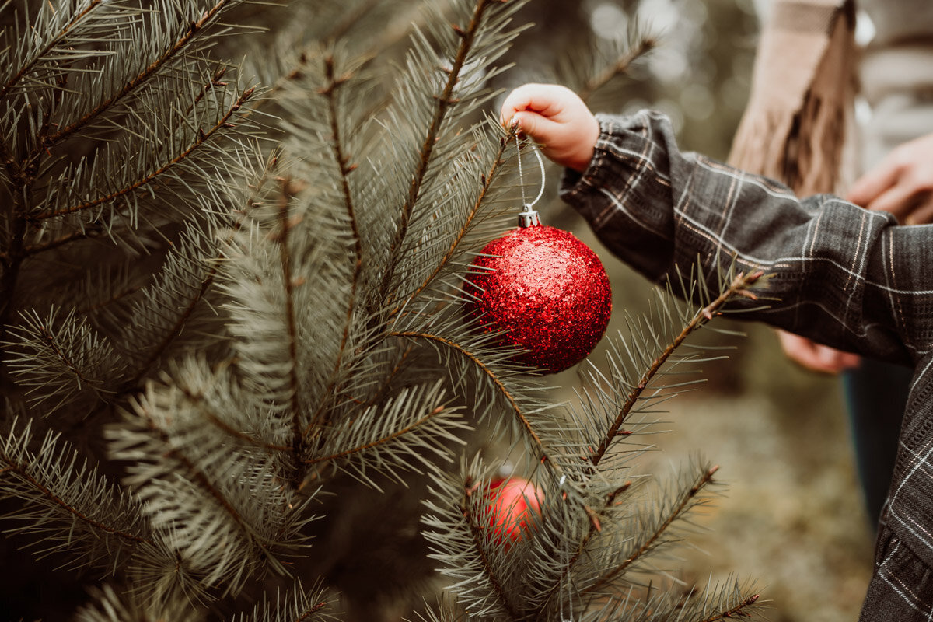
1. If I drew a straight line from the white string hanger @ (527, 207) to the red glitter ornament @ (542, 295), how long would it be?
2.7 inches
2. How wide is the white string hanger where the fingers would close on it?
0.5 inches
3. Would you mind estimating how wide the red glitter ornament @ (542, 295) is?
3.0 inches
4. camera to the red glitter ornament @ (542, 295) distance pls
15.7 inches
